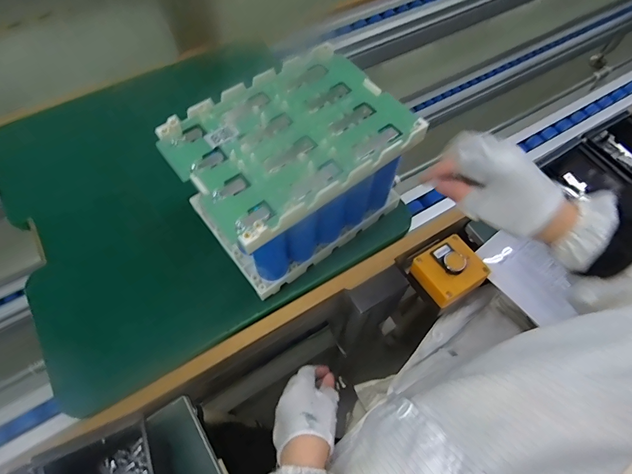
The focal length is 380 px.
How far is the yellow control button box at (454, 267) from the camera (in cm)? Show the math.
Opposite edges: (429, 247), (468, 293)
Real span ≈ 8.2 cm
Span in pixels = √((468 - 429)² + (293 - 247)²) = 60 px
Depth = focal length · real span / span in pixels = 380 · 8.2 / 60 = 51.9 cm
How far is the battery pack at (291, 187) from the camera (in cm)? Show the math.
Opposite edges: (230, 257), (424, 118)
Real span ≈ 29.4 cm
Span in pixels = √((424 - 230)² + (257 - 118)²) = 239 px
Depth = focal length · real span / span in pixels = 380 · 29.4 / 239 = 46.7 cm
